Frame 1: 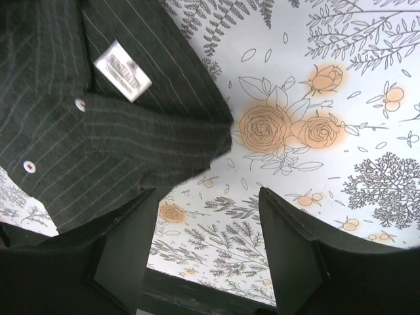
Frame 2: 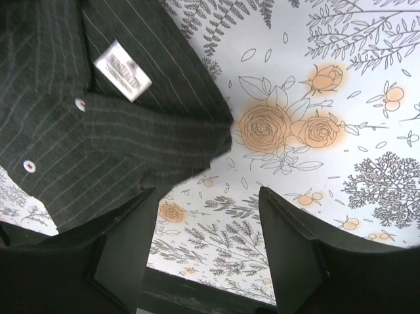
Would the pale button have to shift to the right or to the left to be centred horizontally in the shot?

Right

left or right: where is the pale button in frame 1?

Left

